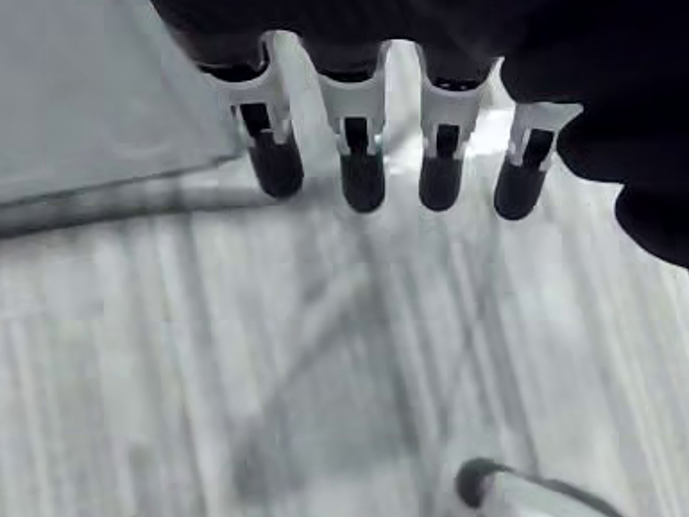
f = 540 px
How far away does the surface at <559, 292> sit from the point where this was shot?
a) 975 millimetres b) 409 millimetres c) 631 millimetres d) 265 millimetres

c)

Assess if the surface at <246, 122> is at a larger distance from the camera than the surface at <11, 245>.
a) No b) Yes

a)

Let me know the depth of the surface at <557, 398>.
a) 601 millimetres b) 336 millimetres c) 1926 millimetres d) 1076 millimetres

a)

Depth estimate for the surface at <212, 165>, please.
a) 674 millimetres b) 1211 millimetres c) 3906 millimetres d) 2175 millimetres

a)

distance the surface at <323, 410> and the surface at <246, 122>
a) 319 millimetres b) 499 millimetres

b)

